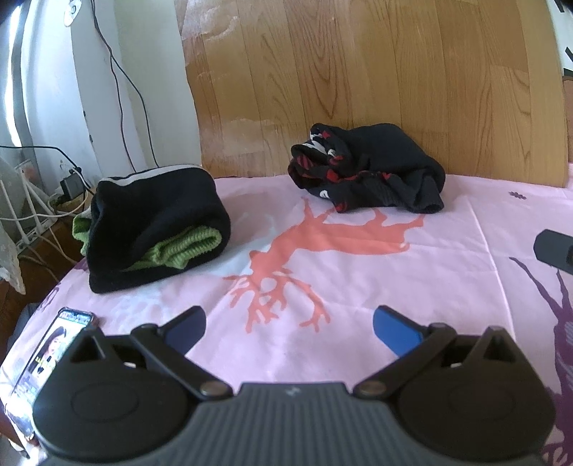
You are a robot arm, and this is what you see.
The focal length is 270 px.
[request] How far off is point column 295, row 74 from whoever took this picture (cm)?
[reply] It's roughly 40.0 centimeters from the lens.
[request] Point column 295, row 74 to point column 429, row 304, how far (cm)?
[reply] About 42.3 centimeters apart.
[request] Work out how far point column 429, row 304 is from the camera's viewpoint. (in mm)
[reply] Around 177 millimeters.
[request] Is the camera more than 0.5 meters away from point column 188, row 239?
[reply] no
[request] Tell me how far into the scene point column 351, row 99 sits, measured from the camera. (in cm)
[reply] Maybe 39.9 centimeters.
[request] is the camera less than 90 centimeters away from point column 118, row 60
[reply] yes
